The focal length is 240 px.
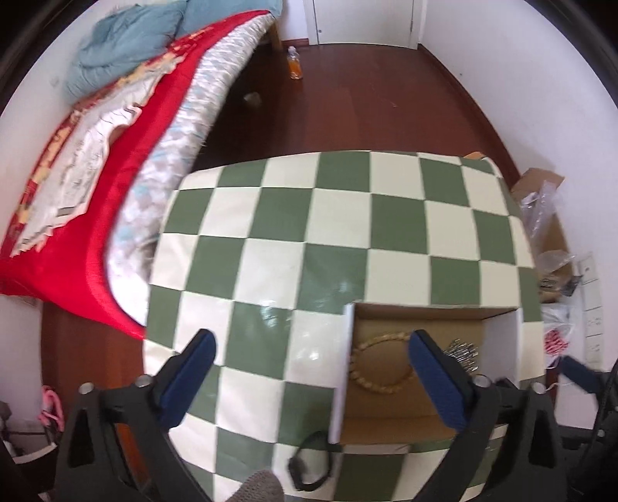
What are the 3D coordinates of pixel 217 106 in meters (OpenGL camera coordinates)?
(-0.249, 0.415, -0.500)

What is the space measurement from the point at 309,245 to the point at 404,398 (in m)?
0.209

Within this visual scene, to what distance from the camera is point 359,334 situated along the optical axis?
239 mm

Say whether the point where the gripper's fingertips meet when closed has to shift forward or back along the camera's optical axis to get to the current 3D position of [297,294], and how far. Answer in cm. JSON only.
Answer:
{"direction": "forward", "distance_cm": 13.2}

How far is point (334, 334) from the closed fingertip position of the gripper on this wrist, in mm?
125

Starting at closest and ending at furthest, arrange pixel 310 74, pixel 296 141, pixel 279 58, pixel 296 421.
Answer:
pixel 296 421 → pixel 296 141 → pixel 310 74 → pixel 279 58

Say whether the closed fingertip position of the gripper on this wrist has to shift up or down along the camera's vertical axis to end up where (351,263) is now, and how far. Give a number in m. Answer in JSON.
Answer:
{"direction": "up", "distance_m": 0.032}

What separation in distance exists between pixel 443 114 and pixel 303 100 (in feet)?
2.508

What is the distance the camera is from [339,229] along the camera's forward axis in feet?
0.931

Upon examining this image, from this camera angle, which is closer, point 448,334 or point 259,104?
point 448,334

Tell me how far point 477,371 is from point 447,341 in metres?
0.062

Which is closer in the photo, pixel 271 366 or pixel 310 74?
pixel 271 366

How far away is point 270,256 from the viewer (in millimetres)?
282

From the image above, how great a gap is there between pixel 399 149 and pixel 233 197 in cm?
83.1

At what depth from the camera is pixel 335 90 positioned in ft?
3.475

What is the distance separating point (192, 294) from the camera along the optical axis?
10.84 inches

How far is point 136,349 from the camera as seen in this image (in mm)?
696

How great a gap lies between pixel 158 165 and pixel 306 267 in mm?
356

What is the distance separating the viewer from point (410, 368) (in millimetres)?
220

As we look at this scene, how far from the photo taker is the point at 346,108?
3.254 feet

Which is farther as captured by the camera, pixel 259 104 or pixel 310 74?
pixel 310 74

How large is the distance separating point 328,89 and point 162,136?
105.8 centimetres

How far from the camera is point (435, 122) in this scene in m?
0.922

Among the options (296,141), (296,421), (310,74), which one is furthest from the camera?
(310,74)

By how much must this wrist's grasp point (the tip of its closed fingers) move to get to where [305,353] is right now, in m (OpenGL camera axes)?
(-0.005, -0.064, -0.110)

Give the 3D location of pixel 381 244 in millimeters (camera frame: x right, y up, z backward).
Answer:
(84, 20, -272)

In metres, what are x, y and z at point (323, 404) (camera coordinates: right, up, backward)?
(0.014, -0.153, -0.220)
